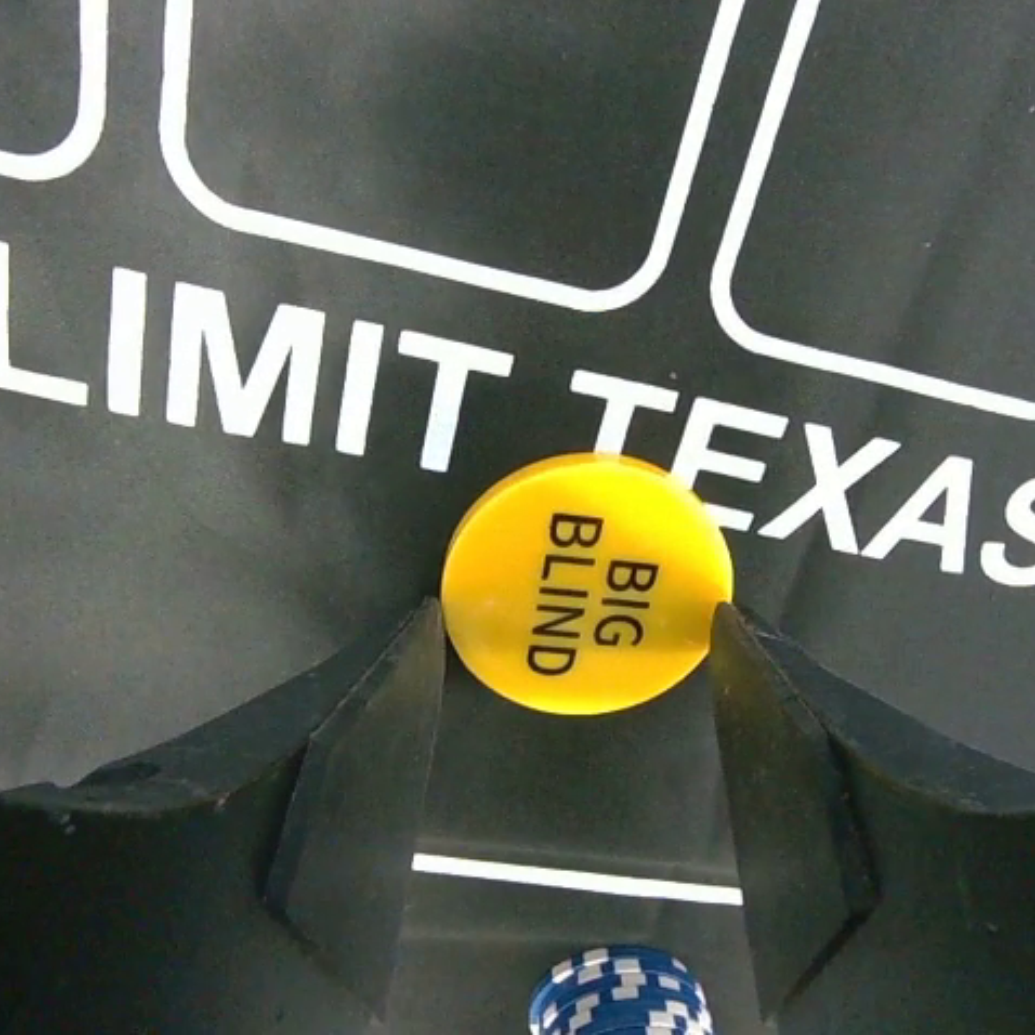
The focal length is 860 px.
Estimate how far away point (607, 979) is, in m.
0.189
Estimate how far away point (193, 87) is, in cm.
11.1
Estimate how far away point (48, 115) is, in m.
0.111
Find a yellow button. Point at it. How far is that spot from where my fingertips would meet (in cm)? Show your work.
Where the fingertips would meet: pixel (576, 620), depth ≈ 14.9 cm
Yellow button: pixel (585, 568), depth ≈ 14.3 cm
Ahead = object depth - fingertip depth = 14.3 - 14.9 = -0.6 cm
Right of the fingertips ≈ 0.2 cm
Down from the fingertips ≈ -0.9 cm
Distance = √(ahead² + right² + down²) = √((-0.6)² + 0.2² + (-0.9)²) = 1.1 cm
